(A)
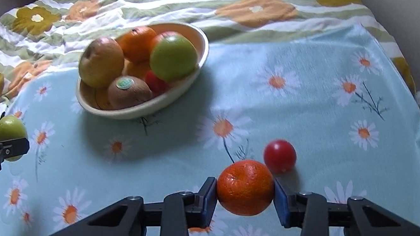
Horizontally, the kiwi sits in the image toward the left.
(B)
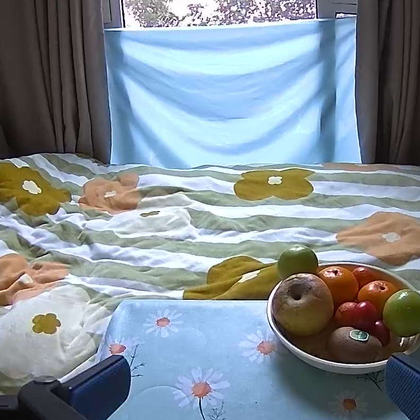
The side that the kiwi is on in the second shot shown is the right.
